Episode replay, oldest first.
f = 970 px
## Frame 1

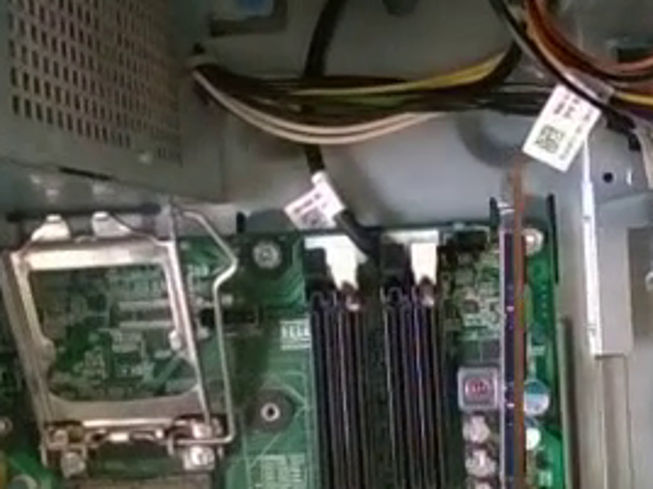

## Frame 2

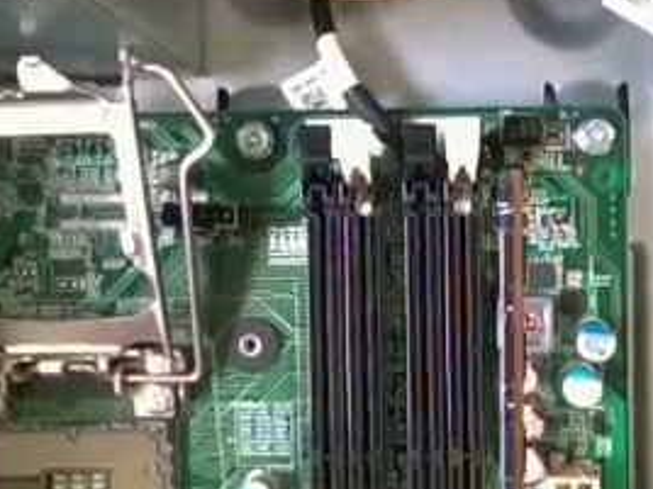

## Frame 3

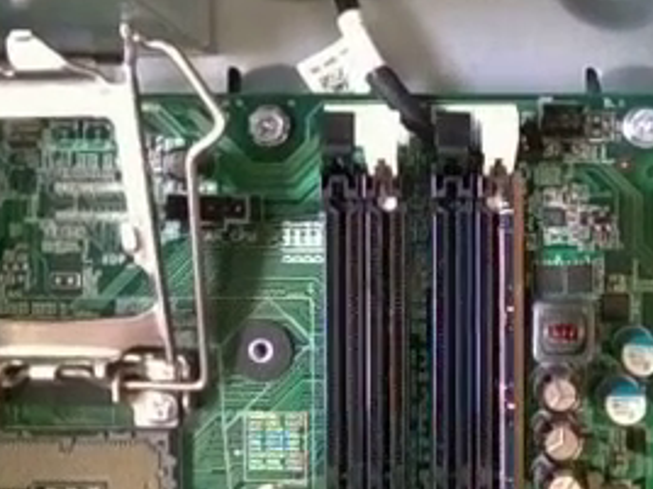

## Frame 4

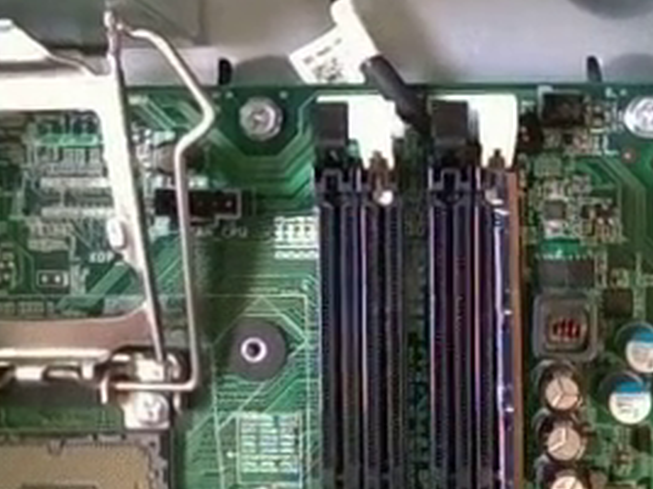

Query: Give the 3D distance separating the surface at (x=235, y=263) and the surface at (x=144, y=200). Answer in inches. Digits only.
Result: 0.8
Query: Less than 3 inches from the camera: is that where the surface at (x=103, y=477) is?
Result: no
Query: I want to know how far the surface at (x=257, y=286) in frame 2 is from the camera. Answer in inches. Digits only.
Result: 8.1
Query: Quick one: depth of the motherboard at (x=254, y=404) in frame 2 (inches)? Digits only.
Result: 8.2
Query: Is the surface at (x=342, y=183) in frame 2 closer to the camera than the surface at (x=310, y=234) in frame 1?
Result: yes
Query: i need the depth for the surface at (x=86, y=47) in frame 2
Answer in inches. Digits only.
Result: 7.1
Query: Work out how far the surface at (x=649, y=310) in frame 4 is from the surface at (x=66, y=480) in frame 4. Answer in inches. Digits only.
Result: 4.5
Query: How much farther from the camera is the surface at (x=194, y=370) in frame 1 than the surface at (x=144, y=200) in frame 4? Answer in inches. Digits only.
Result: 3.4
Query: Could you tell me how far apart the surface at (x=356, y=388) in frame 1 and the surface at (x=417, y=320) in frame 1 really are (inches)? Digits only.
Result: 1.0
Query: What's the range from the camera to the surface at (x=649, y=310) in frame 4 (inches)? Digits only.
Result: 6.9
